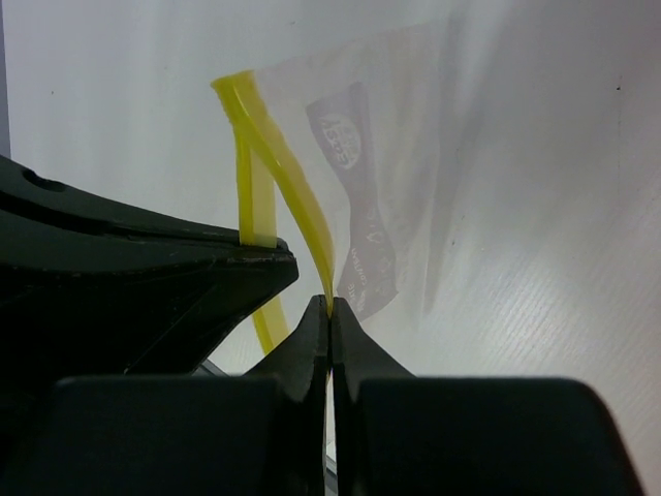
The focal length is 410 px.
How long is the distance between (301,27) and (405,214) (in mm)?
135

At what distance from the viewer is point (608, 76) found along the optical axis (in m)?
0.180

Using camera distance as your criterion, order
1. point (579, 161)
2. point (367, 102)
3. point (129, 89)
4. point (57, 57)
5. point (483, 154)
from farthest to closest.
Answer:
1. point (57, 57)
2. point (129, 89)
3. point (367, 102)
4. point (483, 154)
5. point (579, 161)

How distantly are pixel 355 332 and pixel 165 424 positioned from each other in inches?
3.03

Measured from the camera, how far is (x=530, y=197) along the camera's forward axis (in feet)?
0.686

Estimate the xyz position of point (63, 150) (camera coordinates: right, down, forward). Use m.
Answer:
(-0.291, -0.109, 0.429)

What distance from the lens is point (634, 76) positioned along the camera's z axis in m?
0.176

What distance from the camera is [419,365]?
26.8cm

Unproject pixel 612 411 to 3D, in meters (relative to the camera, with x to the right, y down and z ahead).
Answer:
(0.148, 0.085, 0.213)

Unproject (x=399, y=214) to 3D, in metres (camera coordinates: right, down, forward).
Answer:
(0.040, -0.023, 0.249)

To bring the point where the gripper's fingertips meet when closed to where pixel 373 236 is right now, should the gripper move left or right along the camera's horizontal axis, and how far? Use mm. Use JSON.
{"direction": "right", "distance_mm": 27}

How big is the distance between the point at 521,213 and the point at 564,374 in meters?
0.093

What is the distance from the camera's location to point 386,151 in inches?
9.58

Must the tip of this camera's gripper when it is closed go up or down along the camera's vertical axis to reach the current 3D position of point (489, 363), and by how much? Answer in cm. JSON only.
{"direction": "down", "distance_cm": 4.7}

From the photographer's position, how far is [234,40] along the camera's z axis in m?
0.281

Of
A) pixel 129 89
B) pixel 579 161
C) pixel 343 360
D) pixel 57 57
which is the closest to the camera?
pixel 343 360

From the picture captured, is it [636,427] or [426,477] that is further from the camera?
[636,427]

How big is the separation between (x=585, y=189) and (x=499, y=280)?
6.4cm

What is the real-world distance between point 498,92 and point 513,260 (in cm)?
8.9

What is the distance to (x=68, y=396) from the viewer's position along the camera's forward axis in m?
0.033

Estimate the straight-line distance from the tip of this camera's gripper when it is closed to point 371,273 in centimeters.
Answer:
12.2

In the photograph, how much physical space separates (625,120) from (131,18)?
35.8 cm

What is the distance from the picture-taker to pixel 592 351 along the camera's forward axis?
0.693 ft

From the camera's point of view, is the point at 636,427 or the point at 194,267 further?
the point at 636,427

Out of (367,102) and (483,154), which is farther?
(367,102)

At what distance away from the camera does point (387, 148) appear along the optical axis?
0.242 m

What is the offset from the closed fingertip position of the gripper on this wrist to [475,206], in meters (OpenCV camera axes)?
(0.080, -0.045, 0.075)
